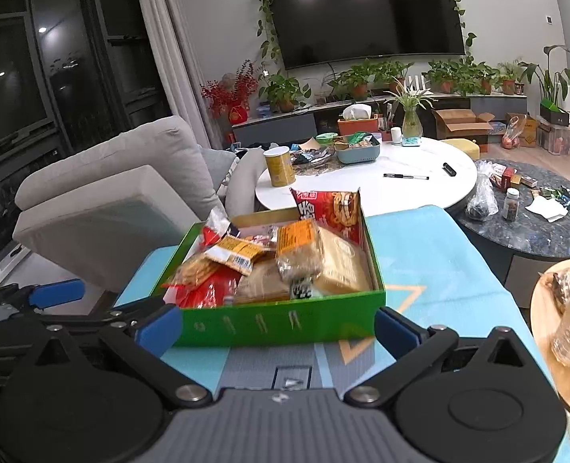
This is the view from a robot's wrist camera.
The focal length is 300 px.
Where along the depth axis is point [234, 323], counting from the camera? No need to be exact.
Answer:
31 centimeters
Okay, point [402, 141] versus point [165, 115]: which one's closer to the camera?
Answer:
Point [402, 141]
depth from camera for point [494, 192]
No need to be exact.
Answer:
79 centimeters
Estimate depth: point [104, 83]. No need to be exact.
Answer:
148 centimeters
